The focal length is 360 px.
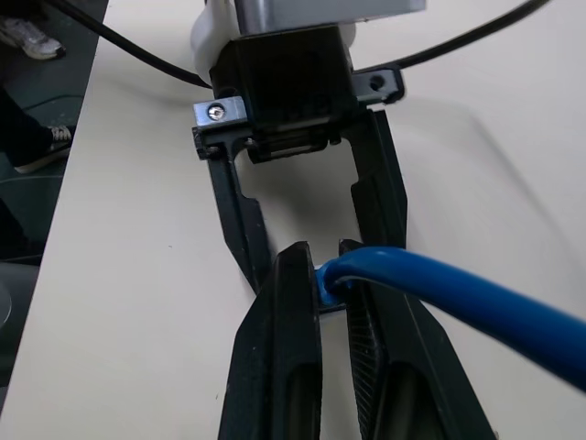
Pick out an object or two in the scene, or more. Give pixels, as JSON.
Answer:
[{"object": "blue cable", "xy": [458, 299]}]

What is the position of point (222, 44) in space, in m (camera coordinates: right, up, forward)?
(-0.024, 0.060, 0.120)

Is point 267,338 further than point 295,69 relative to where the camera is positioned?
No

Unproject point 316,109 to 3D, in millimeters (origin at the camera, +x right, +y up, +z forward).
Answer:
(8, 38, 120)

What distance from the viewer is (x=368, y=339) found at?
0.221 ft

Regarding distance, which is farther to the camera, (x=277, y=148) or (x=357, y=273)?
(x=277, y=148)

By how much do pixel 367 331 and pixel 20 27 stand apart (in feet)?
5.19

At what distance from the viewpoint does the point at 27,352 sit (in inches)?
5.34

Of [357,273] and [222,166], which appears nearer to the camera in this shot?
[357,273]

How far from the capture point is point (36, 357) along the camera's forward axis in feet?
0.44

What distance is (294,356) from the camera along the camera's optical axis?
0.06 meters

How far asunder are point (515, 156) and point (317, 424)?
0.609ft

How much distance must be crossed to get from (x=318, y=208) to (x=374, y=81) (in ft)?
0.19

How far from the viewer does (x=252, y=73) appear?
11.8cm

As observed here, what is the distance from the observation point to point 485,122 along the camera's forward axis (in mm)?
201

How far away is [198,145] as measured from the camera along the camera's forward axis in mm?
123

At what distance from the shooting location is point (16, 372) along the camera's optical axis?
0.432 feet
